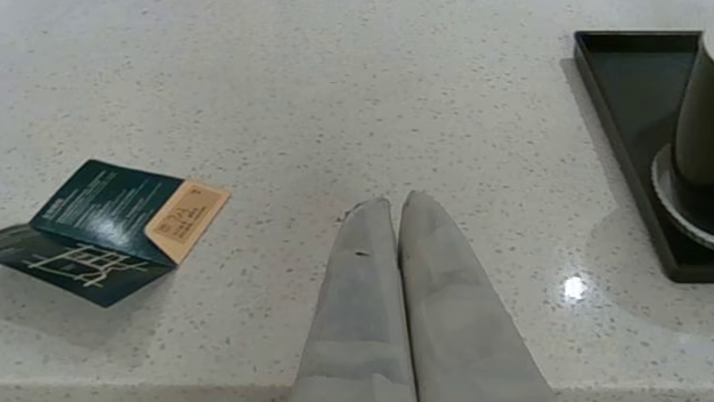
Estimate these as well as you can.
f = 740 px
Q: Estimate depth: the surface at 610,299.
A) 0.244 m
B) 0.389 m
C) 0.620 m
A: B)
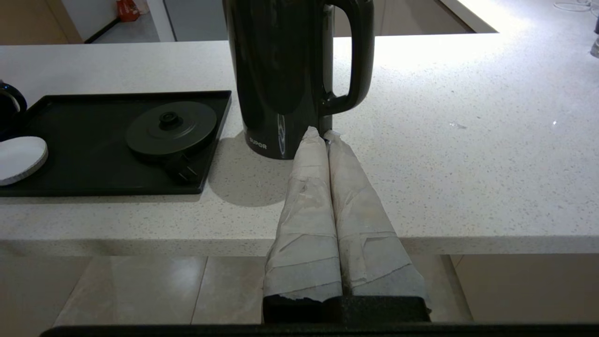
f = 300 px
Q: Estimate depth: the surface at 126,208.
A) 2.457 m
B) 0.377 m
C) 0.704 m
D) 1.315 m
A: B)
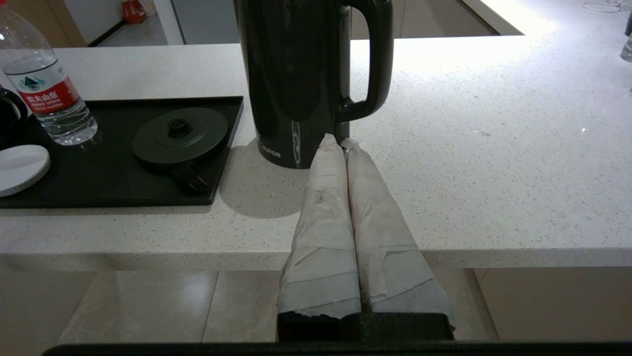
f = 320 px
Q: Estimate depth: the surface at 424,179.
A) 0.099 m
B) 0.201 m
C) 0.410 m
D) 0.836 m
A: C)
